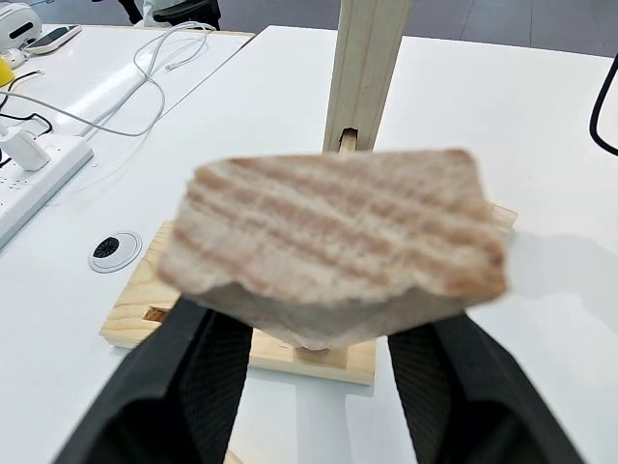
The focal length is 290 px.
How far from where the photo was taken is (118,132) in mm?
476

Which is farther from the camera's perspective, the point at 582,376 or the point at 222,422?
the point at 582,376

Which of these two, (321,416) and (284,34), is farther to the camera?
(284,34)

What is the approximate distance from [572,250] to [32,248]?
60.1 centimetres

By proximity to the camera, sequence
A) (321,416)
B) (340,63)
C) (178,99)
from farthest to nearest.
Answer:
(178,99)
(321,416)
(340,63)

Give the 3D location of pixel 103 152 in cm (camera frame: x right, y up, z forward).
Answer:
(-32.5, 15.6, 45.1)

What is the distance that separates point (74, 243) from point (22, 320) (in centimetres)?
9.8

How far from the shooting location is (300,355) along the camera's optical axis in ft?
0.75

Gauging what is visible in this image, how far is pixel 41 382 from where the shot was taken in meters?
0.26

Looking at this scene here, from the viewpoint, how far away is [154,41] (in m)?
0.68

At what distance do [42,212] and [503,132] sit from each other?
2.067ft

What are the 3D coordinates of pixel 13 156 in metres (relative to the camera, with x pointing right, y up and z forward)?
(-0.396, 0.128, 0.377)

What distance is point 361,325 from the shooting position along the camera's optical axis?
0.06 meters

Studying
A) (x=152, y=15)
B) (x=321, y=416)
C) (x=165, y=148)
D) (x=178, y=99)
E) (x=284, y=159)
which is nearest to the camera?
(x=284, y=159)

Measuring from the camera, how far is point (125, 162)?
0.43 meters

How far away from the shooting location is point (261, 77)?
53.8 centimetres

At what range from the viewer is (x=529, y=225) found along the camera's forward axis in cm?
31.4

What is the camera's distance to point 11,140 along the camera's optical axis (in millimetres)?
363

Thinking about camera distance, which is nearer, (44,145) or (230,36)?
(44,145)

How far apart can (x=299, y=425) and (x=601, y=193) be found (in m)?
0.41

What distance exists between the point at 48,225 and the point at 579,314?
1.932 ft

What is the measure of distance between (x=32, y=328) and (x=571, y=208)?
0.58 metres

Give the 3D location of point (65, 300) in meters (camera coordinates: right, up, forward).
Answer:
(-0.262, -0.048, 0.306)
